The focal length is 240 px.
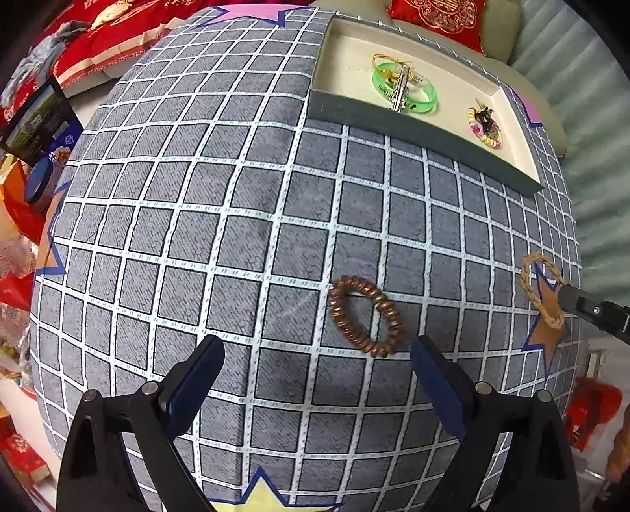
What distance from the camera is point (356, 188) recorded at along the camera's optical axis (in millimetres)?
176

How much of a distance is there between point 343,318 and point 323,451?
0.336ft

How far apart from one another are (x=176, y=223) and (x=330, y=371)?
150 mm

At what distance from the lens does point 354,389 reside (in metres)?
0.152

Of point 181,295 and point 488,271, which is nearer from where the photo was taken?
point 181,295

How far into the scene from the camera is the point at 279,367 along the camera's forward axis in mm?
148

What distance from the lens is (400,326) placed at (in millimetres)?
163

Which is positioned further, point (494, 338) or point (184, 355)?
point (494, 338)

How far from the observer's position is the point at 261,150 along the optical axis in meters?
0.171

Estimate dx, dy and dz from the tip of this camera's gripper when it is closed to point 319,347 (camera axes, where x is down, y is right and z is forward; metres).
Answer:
(0.016, 0.001, 0.023)

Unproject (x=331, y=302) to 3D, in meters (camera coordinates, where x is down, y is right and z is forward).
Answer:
(0.022, 0.009, 0.158)

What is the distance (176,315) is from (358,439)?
0.515ft

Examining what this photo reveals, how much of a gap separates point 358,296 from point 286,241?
2.42 inches

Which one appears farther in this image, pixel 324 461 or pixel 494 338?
pixel 494 338

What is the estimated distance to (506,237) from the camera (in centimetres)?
19.5

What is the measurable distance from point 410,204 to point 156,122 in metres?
0.246

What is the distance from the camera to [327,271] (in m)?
0.162

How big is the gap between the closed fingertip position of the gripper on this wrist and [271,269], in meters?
0.053

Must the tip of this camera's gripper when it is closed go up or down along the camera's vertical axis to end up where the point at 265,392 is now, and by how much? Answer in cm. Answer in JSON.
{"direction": "down", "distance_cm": 4.7}

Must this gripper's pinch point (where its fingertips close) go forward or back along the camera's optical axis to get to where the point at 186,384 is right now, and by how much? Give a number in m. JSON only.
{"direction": "back", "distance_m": 0.063}

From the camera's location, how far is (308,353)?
0.499 feet

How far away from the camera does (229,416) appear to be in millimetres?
137

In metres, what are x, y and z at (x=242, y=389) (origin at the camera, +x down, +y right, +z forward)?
(0.080, -0.050, 0.142)

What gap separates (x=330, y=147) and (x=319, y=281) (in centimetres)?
10.9

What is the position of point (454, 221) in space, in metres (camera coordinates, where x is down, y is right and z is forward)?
(-0.042, 0.119, 0.185)
